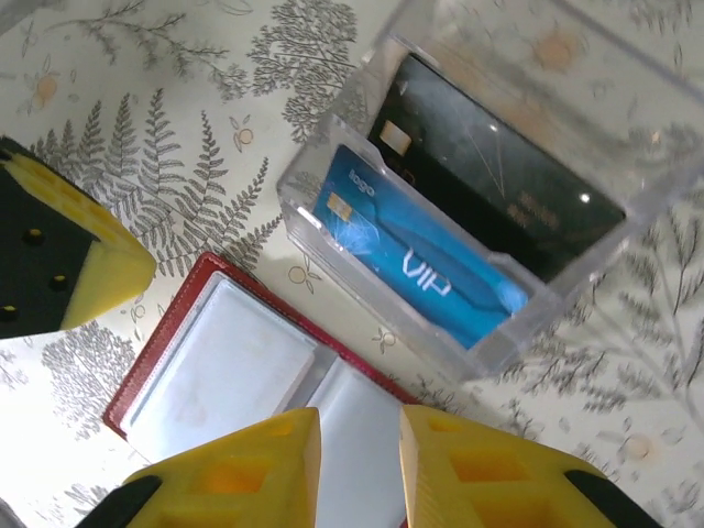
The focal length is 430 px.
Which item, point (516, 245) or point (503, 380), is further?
point (503, 380)

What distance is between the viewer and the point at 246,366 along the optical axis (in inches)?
7.77

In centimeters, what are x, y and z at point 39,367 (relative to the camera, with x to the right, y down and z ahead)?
(-17.3, 5.7, 23.3)

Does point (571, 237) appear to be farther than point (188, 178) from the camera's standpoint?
No

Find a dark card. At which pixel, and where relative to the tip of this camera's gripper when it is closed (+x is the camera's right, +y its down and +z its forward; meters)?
(495, 182), offset (0.045, -0.062, 0.047)

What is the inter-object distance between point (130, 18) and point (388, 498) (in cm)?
27.3

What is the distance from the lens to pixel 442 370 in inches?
7.41

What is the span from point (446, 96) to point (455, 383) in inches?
4.66

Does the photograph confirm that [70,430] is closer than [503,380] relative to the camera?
No

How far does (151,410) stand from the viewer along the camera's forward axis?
0.21 m

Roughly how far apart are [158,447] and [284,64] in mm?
195

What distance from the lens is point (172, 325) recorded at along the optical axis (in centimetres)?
20.9

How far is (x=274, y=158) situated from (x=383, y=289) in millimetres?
86

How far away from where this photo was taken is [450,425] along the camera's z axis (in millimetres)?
79

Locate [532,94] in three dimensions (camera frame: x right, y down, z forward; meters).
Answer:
(0.077, -0.073, 0.184)

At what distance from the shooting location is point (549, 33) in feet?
0.60

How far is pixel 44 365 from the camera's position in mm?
232

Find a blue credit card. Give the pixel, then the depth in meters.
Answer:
(424, 270), 0.159 meters

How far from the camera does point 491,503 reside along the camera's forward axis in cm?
5.7
